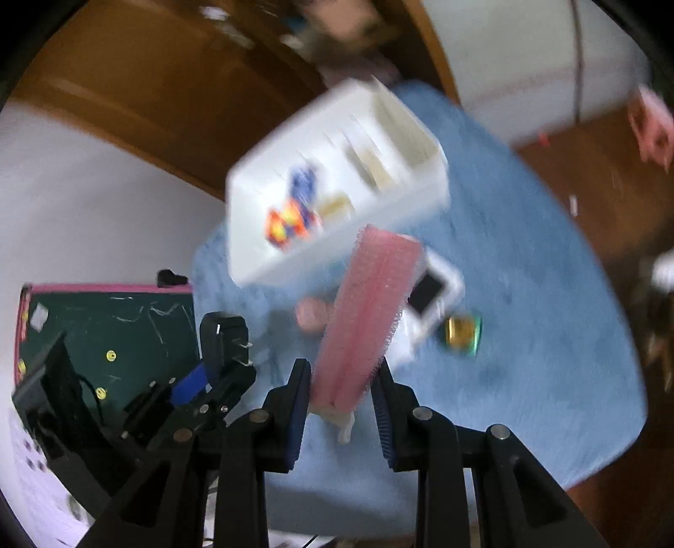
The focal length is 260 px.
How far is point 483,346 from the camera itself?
23.3 centimetres

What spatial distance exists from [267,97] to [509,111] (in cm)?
104.6

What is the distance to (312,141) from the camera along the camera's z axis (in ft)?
1.268

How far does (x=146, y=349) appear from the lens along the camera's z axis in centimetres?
51.1

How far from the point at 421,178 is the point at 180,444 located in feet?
0.854

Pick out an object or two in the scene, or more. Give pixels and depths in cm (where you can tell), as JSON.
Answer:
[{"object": "bin", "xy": [260, 261]}, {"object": "pink bristly brush", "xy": [370, 311], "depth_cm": 10.3}]

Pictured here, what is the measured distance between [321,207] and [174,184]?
1.203 metres

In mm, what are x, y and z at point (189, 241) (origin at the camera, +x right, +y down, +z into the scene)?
(-718, -267, 1066)

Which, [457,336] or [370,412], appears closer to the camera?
[457,336]

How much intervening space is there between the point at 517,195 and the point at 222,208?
152.3 cm

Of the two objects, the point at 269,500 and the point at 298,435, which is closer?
the point at 298,435

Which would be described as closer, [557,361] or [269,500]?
[557,361]

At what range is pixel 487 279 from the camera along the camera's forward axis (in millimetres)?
243

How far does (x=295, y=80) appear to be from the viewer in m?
0.875

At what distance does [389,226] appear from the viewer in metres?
0.297

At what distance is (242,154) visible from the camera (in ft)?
3.866

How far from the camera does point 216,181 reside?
126.8 cm

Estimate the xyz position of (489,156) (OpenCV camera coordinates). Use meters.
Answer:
(0.191, -0.183, 0.260)
